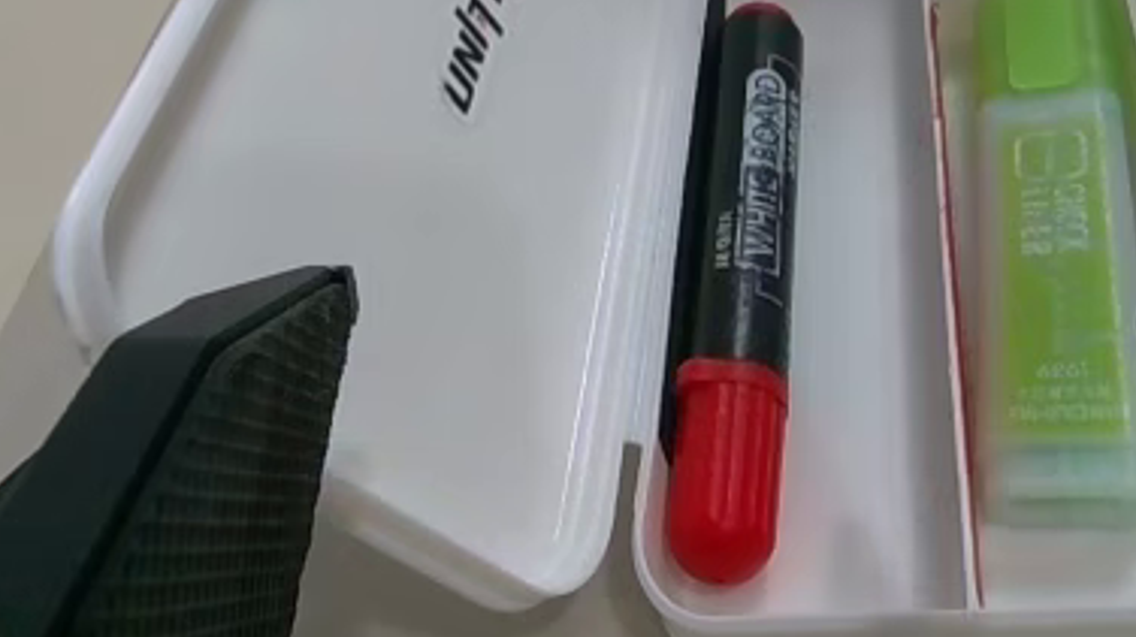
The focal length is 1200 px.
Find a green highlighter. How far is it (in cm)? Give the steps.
Location: (1071, 430)
Endpoints: (986, 246), (1134, 246)
Size in the image = 1134 − 986 = 148 px
True size ≈ 2.1 cm
Depth = focal length × true size ÷ size in the image = 1200 × 2.1 ÷ 148 = 17.0 cm
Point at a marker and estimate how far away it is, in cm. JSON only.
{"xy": [720, 505], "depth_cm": 16.7}
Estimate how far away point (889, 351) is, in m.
0.189
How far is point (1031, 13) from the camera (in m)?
0.207
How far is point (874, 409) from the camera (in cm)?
18.3
